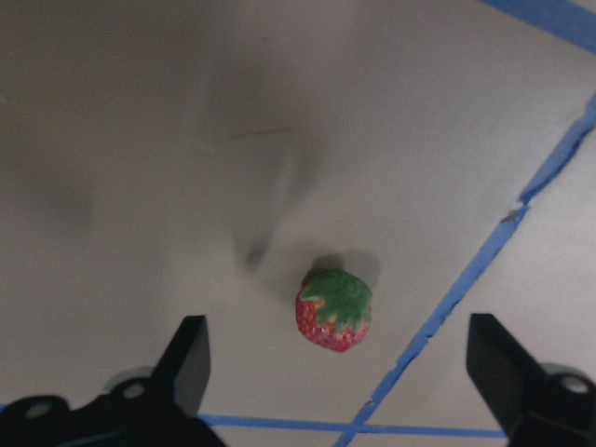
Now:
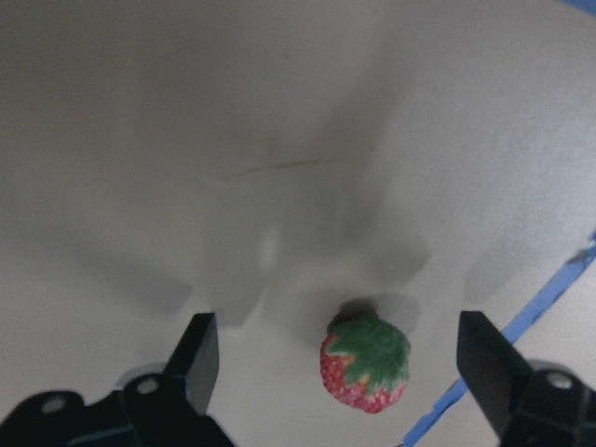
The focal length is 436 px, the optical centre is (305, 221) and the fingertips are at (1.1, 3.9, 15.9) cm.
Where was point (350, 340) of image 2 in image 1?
[320, 287]
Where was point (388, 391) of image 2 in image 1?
[353, 330]
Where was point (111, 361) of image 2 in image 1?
[111, 316]
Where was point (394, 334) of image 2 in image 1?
[358, 283]
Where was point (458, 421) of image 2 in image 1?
[419, 377]
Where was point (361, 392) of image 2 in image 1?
[330, 331]
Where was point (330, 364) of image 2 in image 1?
[303, 310]
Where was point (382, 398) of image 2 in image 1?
[348, 336]
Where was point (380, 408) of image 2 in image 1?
[346, 346]
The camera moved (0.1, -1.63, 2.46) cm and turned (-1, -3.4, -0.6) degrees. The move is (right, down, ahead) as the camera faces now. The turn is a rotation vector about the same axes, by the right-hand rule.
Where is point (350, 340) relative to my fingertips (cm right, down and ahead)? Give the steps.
In image 1: (320, 287)
Lens distortion: small
With the camera's turn undone = (320, 287) rotated by (1, 3.4, 0.6) degrees = (345, 280)
Shift in y = 280 - 340 = -60 px
Pixels from centre = 280 - 221 = 59 px
Depth = (focal length * move down - pixels from centre * move ahead) / shift = (436 * (-1.63) - 59 * 2.46) / (-60) = (-710.68 - 145.14) / (-60) = -855.82 / (-60) = 14.3 cm
Right of the camera = (x - centre x) * depth / focal length = (350 - 305) * 14.3 / 436 = 1.5 cm
Down from the camera = (y - centre y) * depth / focal length = (340 - 221) * 14.3 / 436 = 3.9 cm
From the fingertips = (right, down, depth) - fingertips = (1.5, 3.9, 14.3) - (1.1, 3.9, 15.9) = (0.4, 0.0, -1.6) cm
Would the fingertips close on that exact spot? yes
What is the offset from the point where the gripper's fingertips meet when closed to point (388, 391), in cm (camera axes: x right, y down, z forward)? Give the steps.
In image 1: (353, 330)
Lens distortion: small
With the camera's turn undone = (353, 330) rotated by (1, 3.4, 0.6) degrees = (378, 323)
Shift in y = 323 - 391 = -68 px
Pixels from centre = 323 - 221 = 102 px
Depth = (focal length * move down - pixels from centre * move ahead) / shift = (436 * (-1.63) - 102 * 2.46) / (-68) = (-710.68 - 250.92) / (-68) = -961.6 / (-68) = 14.1 cm
Right of the camera = (x - centre x) * depth / focal length = (388 - 305) * 14.1 / 436 = 2.7 cm
Down from the camera = (y - centre y) * depth / focal length = (391 - 221) * 14.1 / 436 = 5.5 cm
From the fingertips = (right, down, depth) - fingertips = (2.7, 5.5, 14.1) - (1.1, 3.9, 15.9) = (1.6, 1.6, -1.8) cm
Would the fingertips close on that exact spot? maybe
